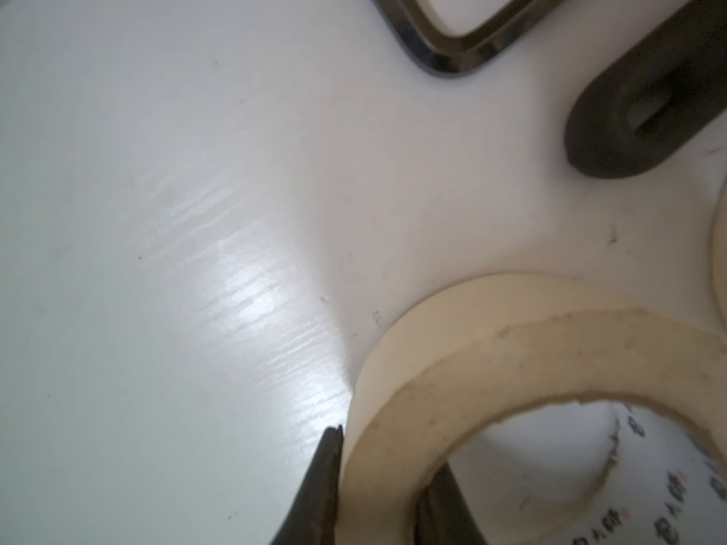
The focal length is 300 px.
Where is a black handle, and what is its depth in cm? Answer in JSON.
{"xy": [674, 82], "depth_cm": 7.6}
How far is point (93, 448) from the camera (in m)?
0.12
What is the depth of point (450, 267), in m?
0.10
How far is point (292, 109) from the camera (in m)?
0.09
